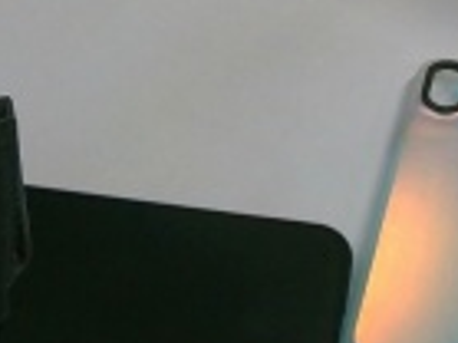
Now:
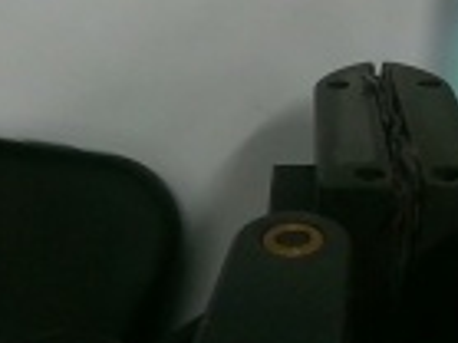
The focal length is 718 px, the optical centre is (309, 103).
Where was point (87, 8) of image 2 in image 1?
[299, 172]
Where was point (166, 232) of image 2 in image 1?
[349, 253]
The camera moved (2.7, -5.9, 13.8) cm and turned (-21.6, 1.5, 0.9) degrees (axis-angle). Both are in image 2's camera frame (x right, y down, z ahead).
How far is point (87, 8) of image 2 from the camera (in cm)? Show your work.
Same point in image 1: (299, 172)
Lens distortion: small
With the camera's turn undone = (299, 172) rotated by (21.6, -1.5, -0.9) degrees = (278, -104)
Parallax in x = 278 - 87 = 191 px
Pixels from centre = 278 - 309 = -31 px
Depth = (focal length * move right - pixels from centre * move ahead) / parallax = (718 * 2.7 - (-31) * 13.8) / 191 = (1938.6 - (-427.8)) / 191 = 2366.4 / 191 = 12.4 cm
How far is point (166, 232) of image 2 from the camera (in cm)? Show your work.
Same point in image 1: (349, 253)
Lens distortion: small
With the camera's turn undone = (349, 253) rotated by (21.6, -1.5, -0.9) degrees = (330, -22)
Parallax in y = -22 - 232 = -254 px
Pixels from centre = -22 - 103 = -125 px
Depth = (focal length * move down - pixels from centre * move ahead) / parallax = (718 * (-5.9) - (-125) * 13.8) / (-254) = (-4236.2 - (-1725)) / (-254) = -2511.2 / (-254) = 9.9 cm
